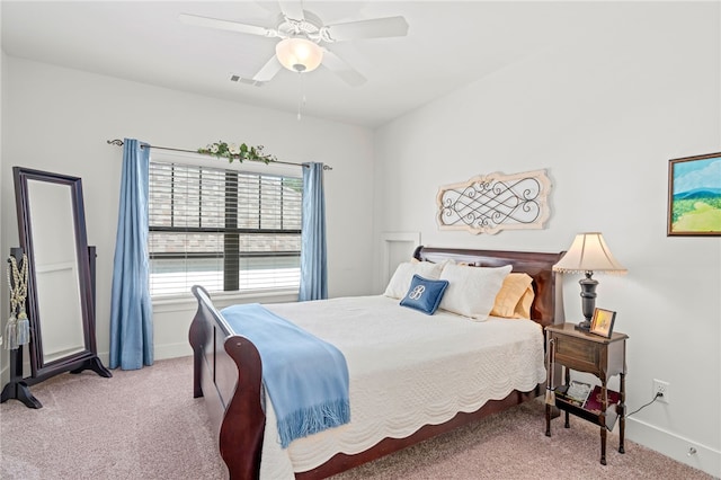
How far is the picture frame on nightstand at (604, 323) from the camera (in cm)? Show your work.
Edges: (605, 309), (599, 335)
Real size ~ 16.9 cm
Size in pixels = sqrt((605 - 599)**2 + (335 - 309)**2) = 27 px
Focal length ~ 360 px
Distance from the camera = focal length * real size / size in pixels = 360 * 16.9 / 27 = 225.3 cm
